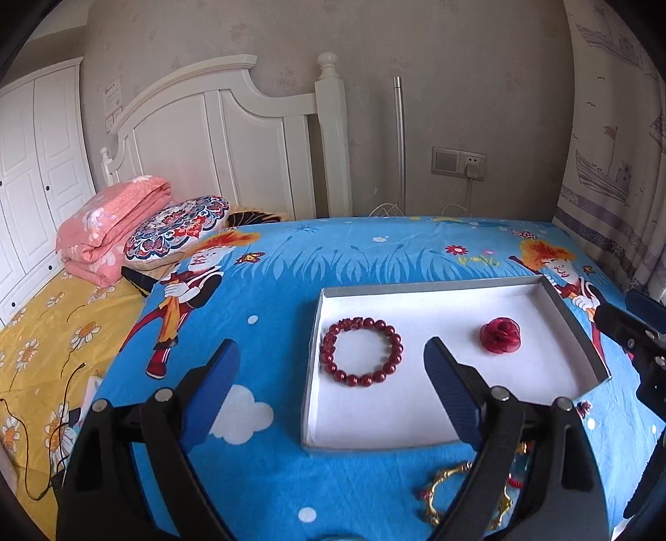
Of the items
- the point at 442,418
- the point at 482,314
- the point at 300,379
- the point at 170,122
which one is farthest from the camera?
the point at 170,122

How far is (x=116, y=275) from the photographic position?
0.70 metres

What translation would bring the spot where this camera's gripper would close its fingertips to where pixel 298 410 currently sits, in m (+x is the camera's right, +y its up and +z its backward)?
(-0.028, -0.080, -0.064)

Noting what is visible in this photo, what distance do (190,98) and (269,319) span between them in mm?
969

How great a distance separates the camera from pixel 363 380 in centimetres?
20.3

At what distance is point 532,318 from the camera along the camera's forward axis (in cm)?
23.4

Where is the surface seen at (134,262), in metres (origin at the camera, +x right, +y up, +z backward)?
(-0.541, 0.031, -0.552)

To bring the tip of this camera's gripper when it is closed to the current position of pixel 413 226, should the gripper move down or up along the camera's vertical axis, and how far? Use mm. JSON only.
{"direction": "up", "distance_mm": 121}

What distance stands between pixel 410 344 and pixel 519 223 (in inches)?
17.52

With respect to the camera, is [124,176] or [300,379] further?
[124,176]

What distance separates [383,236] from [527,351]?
0.29 metres

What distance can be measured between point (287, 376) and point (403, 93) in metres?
0.78

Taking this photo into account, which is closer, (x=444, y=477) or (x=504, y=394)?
(x=504, y=394)

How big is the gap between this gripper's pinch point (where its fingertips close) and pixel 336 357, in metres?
0.11

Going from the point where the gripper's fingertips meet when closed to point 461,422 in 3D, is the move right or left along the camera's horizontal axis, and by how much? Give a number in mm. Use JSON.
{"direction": "right", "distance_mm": 45}

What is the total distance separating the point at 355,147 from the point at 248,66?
0.48 metres

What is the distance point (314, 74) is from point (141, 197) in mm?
822

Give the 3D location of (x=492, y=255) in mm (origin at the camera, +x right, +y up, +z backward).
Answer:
(258, 30, -357)

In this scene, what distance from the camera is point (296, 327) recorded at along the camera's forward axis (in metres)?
0.27

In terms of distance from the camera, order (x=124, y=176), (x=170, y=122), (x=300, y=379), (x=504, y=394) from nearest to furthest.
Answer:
1. (x=504, y=394)
2. (x=300, y=379)
3. (x=170, y=122)
4. (x=124, y=176)

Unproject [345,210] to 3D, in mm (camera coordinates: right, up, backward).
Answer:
(44, 205, -817)

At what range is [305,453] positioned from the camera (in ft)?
0.53

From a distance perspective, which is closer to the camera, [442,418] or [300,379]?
[442,418]

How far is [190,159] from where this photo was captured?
870 millimetres

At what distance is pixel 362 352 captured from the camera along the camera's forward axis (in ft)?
0.77

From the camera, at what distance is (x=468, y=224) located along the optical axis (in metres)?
0.45

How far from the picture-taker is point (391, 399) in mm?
192
